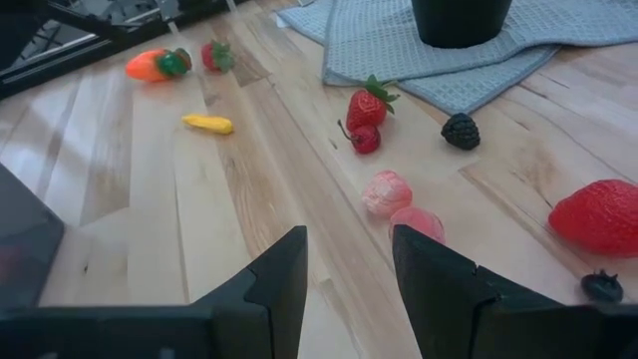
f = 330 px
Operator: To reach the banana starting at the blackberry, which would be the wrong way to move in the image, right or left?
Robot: right
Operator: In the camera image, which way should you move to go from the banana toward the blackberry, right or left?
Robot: right
